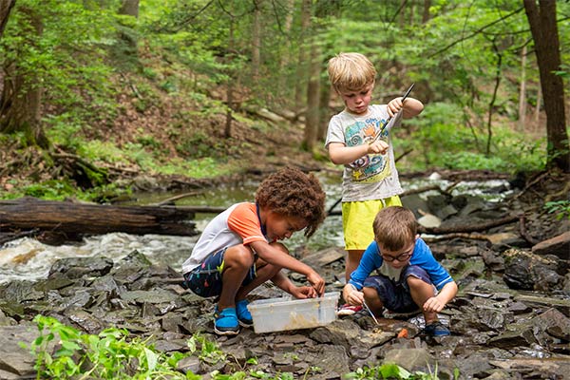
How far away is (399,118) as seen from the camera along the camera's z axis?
400 cm

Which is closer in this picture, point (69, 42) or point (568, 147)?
point (568, 147)

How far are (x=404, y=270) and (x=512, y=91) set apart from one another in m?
28.5

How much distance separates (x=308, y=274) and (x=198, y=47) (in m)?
13.9

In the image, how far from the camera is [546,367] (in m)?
2.66

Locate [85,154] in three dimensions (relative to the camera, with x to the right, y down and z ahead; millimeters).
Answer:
(-4248, -760, 12438)

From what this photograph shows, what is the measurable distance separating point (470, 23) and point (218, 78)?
718 cm

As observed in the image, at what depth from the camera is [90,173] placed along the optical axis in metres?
11.1

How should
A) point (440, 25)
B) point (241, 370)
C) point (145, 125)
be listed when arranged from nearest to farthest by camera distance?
point (241, 370)
point (440, 25)
point (145, 125)

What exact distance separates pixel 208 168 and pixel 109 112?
10.7 feet

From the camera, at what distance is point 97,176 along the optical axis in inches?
440

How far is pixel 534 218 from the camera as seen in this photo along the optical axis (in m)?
6.55

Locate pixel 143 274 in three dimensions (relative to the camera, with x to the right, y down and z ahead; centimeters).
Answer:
(-120, 71, 494)

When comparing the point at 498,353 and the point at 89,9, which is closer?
the point at 498,353

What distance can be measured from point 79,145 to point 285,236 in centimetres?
1004

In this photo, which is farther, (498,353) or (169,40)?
(169,40)

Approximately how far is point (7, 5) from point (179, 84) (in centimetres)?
1526

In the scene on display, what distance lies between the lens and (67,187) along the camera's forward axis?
33.0ft

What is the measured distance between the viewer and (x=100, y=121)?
15.7 meters

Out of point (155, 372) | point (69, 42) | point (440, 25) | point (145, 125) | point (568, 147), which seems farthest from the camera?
point (145, 125)

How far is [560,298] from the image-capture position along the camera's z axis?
13.0 ft

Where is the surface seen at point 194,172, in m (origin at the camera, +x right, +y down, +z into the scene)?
(-2.30, -0.44, 14.74)

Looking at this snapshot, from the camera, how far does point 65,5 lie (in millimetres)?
9180
